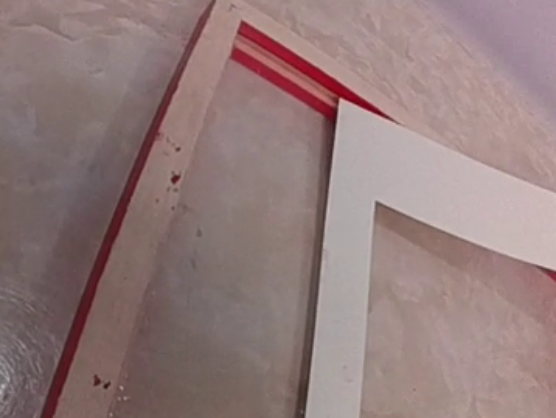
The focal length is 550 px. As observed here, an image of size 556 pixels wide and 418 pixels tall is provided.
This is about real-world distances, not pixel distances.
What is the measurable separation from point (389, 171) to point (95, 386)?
0.636 feet

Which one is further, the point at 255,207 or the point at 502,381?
the point at 502,381

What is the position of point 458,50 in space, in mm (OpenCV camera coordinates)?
(150, -132, 427)

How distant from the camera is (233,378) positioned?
189 millimetres

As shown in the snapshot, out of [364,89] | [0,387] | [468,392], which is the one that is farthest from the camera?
[364,89]

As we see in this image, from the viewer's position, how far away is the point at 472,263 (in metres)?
0.305

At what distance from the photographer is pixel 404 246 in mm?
275

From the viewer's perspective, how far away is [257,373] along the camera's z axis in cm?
19.5

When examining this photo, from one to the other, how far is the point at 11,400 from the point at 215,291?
0.084 metres

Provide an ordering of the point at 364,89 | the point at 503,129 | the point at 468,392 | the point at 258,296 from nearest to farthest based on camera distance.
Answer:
1. the point at 258,296
2. the point at 468,392
3. the point at 364,89
4. the point at 503,129

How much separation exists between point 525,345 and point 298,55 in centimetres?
21.7

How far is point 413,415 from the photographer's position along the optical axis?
0.759ft

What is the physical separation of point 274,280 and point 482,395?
0.451 ft

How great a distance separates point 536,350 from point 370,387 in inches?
6.07

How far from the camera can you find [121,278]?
17.1 centimetres

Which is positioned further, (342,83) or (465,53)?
(465,53)

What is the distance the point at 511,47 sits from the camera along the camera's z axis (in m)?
0.473

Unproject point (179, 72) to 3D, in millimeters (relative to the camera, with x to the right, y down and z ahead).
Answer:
(-41, -58, 226)

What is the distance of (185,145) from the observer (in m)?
0.200

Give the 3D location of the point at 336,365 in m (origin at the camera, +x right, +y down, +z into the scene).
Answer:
(0.024, 0.064, 0.217)

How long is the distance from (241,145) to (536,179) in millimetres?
284

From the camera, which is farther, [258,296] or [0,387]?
[258,296]

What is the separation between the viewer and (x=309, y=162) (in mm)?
259
